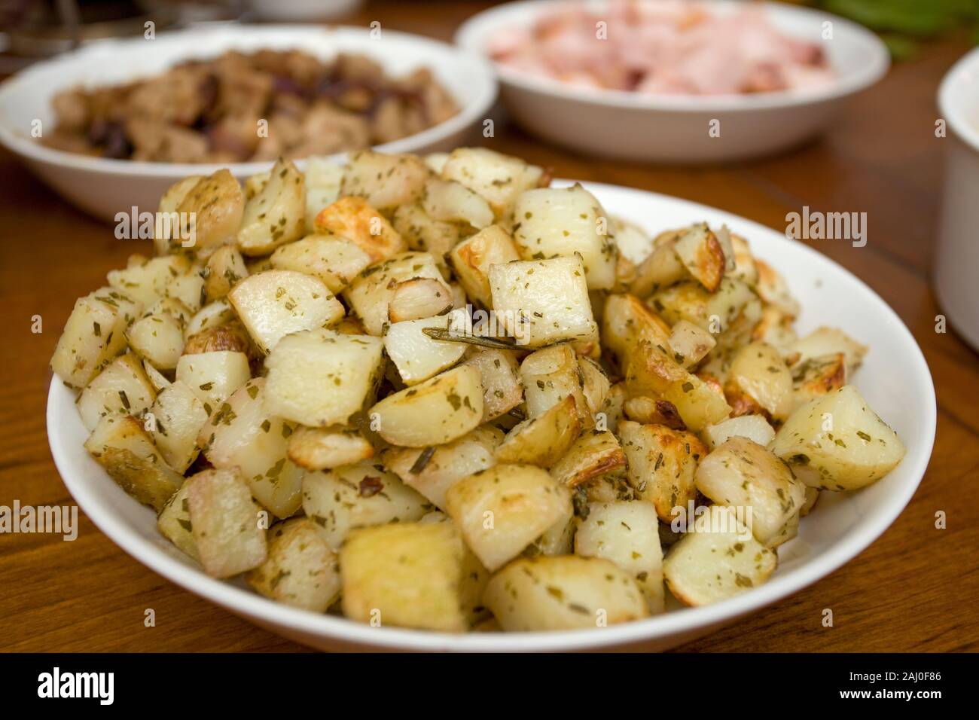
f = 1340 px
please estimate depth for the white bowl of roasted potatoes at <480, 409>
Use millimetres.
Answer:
Close to 383 mm.
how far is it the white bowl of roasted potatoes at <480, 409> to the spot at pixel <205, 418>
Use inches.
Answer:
approx 3.4 in
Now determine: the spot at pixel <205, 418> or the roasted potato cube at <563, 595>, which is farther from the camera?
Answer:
I'd go with the spot at pixel <205, 418>.
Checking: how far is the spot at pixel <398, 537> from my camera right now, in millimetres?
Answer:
The spot at pixel <398, 537> sits about 356 mm away.
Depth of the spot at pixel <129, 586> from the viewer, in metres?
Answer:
Its depth is about 0.433 m.
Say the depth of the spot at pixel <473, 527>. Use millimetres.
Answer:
About 354 mm from the camera.
